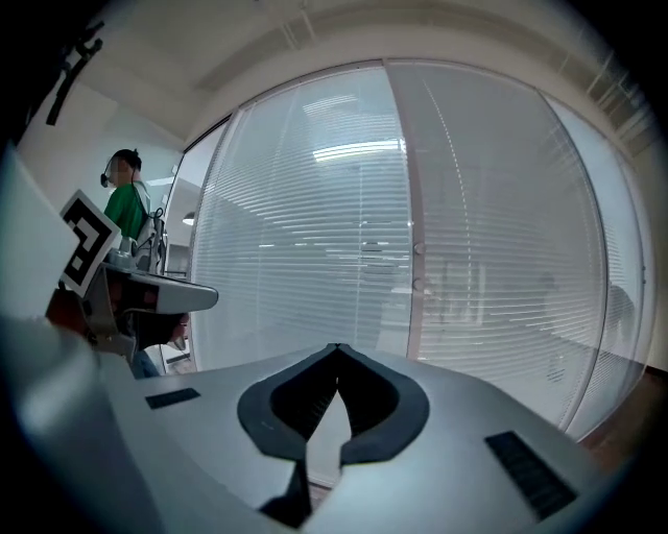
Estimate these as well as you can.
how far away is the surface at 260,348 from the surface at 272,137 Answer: 97.6 centimeters.
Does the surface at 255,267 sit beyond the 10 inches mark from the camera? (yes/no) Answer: Yes.
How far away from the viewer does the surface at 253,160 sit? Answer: 64.7 centimeters.
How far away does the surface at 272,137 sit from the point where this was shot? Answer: 62.8 centimeters.
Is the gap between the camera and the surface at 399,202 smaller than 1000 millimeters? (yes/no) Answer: Yes.
